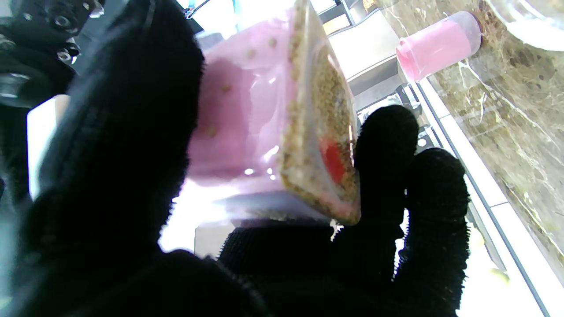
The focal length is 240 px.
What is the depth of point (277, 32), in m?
0.075
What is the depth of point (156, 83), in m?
0.062
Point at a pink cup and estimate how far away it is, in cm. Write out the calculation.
Pixel: (445, 43)
Opposite edges: (430, 25), (449, 65)
Apparent span = √((449 - 430)² + (65 - 25)²) = 44 px
True span ≈ 5.8 cm
Depth = focal length · true span / apparent span = 240 · 5.8 / 44 = 31.6 cm
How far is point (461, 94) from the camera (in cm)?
41.0
